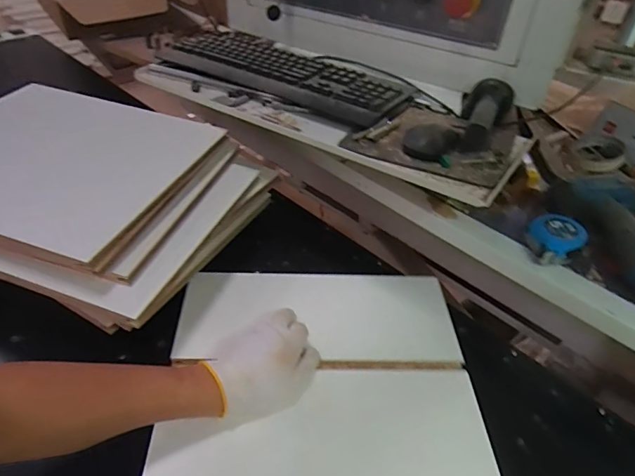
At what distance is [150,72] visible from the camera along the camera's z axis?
855 millimetres

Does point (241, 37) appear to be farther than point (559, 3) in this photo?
Yes

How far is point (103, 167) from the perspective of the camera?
1026mm

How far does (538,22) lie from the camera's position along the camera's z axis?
63.2 cm

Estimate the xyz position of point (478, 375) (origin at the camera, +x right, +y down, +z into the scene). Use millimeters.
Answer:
(217, 186, 617)

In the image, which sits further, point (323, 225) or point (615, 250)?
point (323, 225)

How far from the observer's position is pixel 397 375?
0.607 m

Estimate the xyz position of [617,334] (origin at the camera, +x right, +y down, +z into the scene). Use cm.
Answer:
(36.2, 11.7, 55.6)

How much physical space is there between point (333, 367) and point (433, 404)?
0.447 ft

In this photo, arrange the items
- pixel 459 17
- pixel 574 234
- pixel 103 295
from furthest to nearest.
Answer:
pixel 459 17 → pixel 574 234 → pixel 103 295

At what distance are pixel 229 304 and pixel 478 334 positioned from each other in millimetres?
372

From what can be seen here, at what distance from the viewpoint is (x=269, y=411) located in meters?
0.553

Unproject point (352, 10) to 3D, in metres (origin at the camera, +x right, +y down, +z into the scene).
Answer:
(0.060, -0.392, 0.791)

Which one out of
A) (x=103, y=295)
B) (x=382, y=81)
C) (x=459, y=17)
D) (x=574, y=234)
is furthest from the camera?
(x=382, y=81)

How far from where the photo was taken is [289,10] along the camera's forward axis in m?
0.807

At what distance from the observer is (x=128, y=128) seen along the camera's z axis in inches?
35.19

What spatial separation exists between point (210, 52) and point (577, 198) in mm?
659

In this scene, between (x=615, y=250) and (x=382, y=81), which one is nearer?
(x=615, y=250)

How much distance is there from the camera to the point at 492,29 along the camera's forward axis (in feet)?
2.181

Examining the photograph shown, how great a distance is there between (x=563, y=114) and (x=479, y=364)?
64.9 cm

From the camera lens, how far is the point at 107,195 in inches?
43.89

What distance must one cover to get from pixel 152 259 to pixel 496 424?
0.480 meters

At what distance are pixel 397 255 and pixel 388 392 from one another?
691mm
